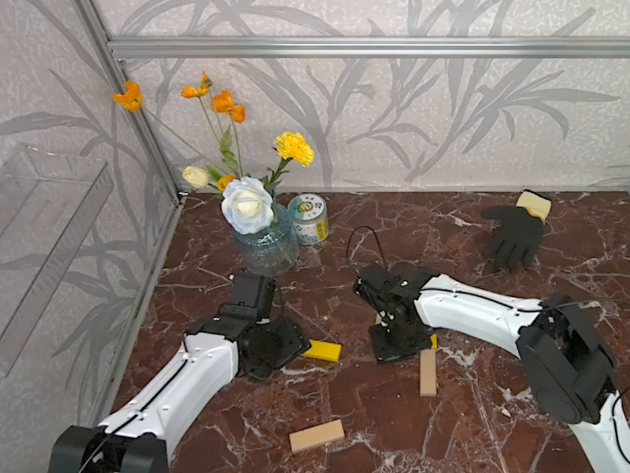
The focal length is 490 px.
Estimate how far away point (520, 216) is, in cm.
116.8
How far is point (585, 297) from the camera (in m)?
1.05
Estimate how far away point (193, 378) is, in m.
0.53
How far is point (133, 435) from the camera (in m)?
0.45
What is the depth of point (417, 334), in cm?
81.5
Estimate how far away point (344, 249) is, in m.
1.12
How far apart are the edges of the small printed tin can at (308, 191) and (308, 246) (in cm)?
12.3
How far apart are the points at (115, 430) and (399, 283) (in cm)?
40.6
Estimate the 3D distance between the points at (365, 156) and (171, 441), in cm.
83.7
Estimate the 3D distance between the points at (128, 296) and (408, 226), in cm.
63.9
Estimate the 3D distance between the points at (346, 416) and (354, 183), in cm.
59.4
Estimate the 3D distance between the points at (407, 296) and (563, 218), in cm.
64.2
